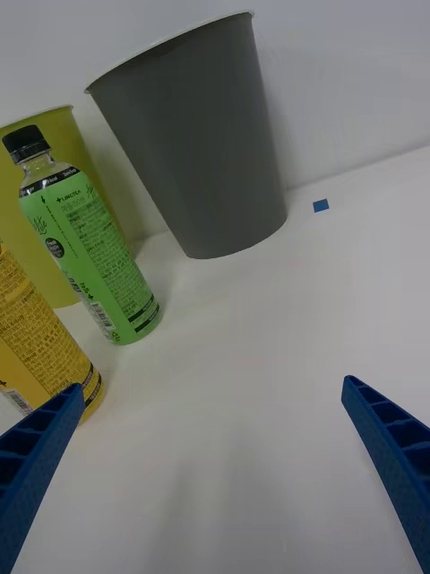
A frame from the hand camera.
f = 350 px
Which is closest to the camera between the point at <57, 200> and the point at <348, 256>? Reply in plain English.
The point at <57, 200> is the nearer one.
Can you tell me which is farther away, the point at <221, 388> or the point at <235, 321>? Reply in plain English.
Probably the point at <235, 321>.
Calculate the distance from the point at <235, 321> to the point at <208, 126>. Give it in inches. Reply in plain English.
I'd say 8.0 inches.
If I'm looking through this camera, how far away is the point at <387, 145>? Give it in inches. Reply in plain English.
The depth is 20.4 inches.
Camera distance of the point at <208, 126>? Give it in inches. Reply in plain English.
It's about 14.3 inches away.
Tell me how far into the scene the point at <343, 350> sits, measured from the camera. Give it in inches. Reply in plain English.
9.5 inches or so.
Can you estimate how far the point at <348, 256> is from the point at <57, 200>? Give it in inches. Reply in plain English.
About 10.4 inches.
